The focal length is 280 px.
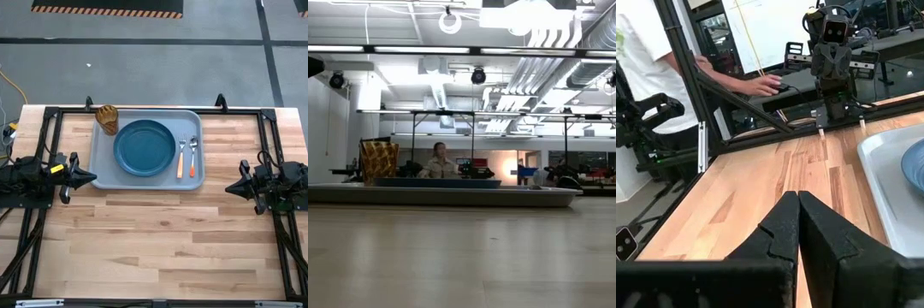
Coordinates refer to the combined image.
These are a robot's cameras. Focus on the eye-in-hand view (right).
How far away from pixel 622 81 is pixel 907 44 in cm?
251.9

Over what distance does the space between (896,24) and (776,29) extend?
5.540 feet

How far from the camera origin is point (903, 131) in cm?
55.3

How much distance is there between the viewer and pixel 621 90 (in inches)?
104.11

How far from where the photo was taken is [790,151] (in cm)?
69.4

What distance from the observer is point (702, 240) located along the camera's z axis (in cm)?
43.6

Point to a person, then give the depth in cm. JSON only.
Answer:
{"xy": [657, 51], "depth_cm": 108.7}

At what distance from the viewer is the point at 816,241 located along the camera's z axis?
0.076 m

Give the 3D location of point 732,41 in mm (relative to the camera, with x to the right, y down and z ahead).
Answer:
(-422, -1247, 3070)

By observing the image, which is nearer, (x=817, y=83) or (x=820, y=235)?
(x=820, y=235)

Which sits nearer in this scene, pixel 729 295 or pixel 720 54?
pixel 729 295

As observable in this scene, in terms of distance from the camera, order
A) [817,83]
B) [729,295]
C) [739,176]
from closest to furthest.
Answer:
[729,295], [739,176], [817,83]

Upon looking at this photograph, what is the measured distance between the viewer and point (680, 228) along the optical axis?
492mm

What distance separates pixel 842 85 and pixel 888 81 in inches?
123.47

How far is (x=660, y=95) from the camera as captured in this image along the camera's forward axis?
92.7 cm

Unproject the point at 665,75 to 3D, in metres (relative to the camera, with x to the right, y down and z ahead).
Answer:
(-0.444, -0.335, 1.176)

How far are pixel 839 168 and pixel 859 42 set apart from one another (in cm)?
75.6

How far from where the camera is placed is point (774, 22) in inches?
112.35
